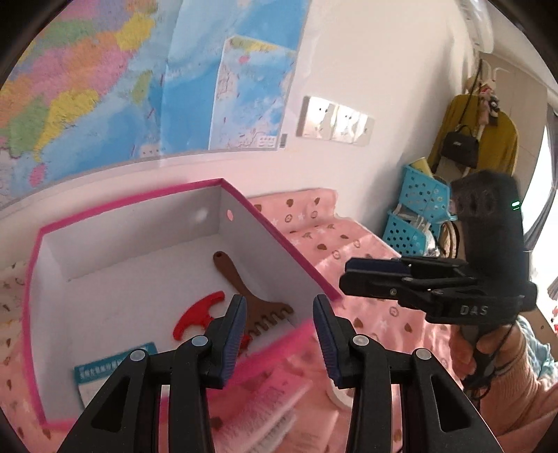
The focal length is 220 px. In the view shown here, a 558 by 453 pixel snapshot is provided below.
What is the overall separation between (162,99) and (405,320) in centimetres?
48.7

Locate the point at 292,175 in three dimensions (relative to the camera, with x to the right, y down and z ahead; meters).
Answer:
(0.027, -0.143, 0.425)

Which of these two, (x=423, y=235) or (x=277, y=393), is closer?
(x=277, y=393)

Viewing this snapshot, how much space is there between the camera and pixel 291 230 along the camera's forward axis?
466mm

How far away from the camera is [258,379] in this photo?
203mm

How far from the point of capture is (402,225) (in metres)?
0.784

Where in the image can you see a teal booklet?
[104,369]

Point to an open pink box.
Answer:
[35,279]

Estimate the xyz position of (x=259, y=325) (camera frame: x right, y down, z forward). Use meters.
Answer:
(-0.023, 0.095, 0.242)

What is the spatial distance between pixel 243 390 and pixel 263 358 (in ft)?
0.288

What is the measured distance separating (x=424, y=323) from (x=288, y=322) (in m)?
0.245

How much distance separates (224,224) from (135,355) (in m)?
0.288

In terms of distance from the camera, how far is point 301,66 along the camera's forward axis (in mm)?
270

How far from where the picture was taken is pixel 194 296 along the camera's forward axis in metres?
0.260

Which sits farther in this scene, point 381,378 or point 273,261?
point 273,261

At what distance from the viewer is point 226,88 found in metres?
0.239

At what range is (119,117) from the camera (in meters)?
0.177

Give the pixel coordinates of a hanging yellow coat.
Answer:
(488,139)

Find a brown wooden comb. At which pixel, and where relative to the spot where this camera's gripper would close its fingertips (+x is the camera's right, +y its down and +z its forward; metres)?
(241, 282), offset (-0.052, 0.016, 0.155)

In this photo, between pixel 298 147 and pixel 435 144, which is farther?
pixel 435 144

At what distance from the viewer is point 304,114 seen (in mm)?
342
